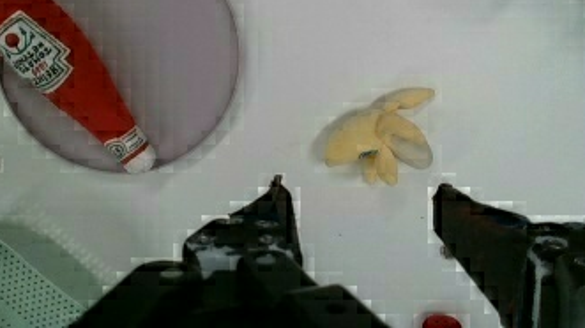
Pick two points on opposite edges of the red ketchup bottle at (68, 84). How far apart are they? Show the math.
Actual size ≈ 5.6 cm
Endpoints: (52, 101), (97, 56)
Size in the image = sqrt((97 - 52)^2 + (101 - 56)^2) = 64 px
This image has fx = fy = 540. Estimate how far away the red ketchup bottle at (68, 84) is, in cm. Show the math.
Distance = focal length * actual size / size in the image = 540 * 5.6 / 64 = 47.2 cm
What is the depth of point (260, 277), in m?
0.10
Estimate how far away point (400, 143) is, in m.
0.54
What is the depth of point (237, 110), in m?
0.55
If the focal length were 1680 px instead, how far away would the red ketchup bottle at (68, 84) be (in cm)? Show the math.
Distance = focal length * actual size / size in the image = 1680 * 5.6 / 64 = 147.0 cm
